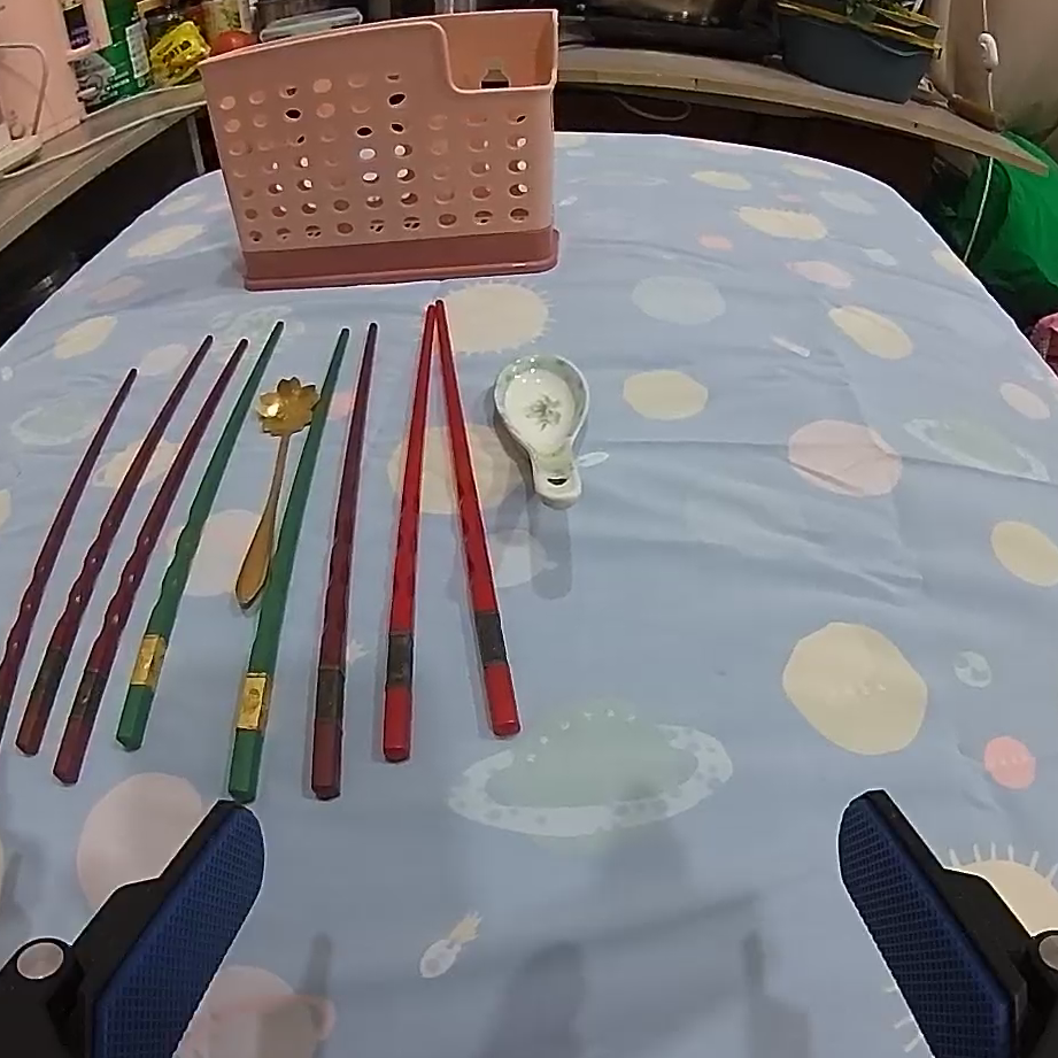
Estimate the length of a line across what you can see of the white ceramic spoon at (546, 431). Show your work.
Real size ≈ 3.0 cm
Edges: (501, 431), (580, 431)
Size in pixels = 580 − 501 = 79 px
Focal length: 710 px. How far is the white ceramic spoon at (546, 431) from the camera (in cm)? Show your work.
Depth = focal length × real size / size in pixels = 710 × 3.0 / 79 = 27.0 cm
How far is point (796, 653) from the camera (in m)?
0.21
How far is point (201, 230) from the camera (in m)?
0.43
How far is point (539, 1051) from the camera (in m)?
0.14
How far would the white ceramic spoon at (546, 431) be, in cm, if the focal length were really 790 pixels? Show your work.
Depth = focal length × real size / size in pixels = 790 × 3.0 / 79 = 30.0 cm
